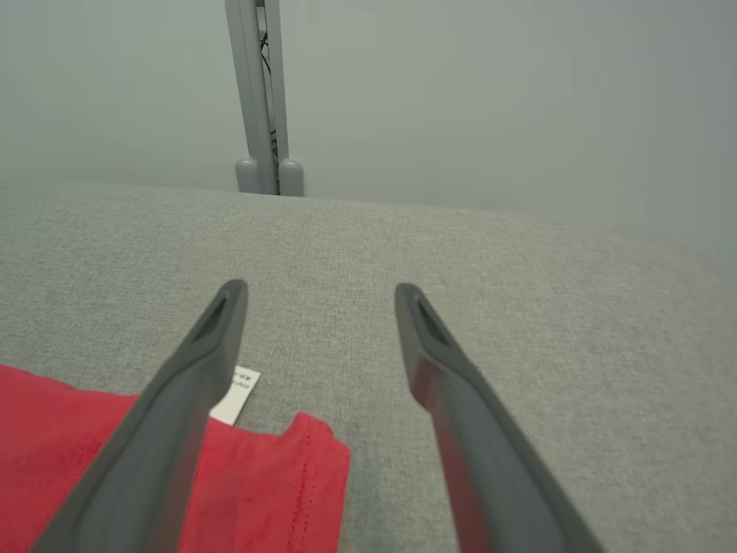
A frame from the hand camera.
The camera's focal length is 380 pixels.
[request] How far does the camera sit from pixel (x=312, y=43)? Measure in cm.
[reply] Roughly 45.3 cm.
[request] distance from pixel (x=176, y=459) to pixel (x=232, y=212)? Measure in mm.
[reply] Close to 257 mm.
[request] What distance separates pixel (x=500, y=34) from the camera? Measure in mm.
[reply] 441 mm, roughly.
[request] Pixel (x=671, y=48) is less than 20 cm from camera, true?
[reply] nope
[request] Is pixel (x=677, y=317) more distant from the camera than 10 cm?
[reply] yep
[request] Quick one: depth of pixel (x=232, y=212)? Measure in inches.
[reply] Pixel (x=232, y=212) sits about 11.4 in away.
